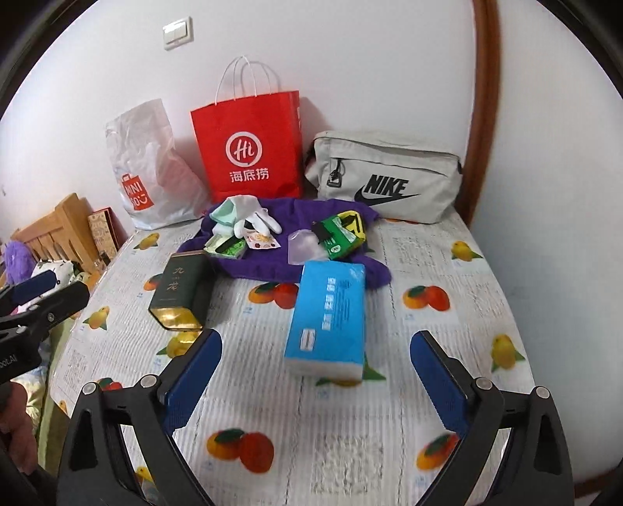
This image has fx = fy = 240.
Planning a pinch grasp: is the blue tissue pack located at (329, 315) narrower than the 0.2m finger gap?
yes
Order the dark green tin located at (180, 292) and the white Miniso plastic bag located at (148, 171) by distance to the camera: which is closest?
dark green tin
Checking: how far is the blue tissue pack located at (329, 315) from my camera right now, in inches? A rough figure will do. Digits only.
11
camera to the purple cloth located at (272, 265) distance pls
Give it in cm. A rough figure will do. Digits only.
38
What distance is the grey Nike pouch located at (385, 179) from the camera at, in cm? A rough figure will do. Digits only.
47
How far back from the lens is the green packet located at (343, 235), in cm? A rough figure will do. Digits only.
39
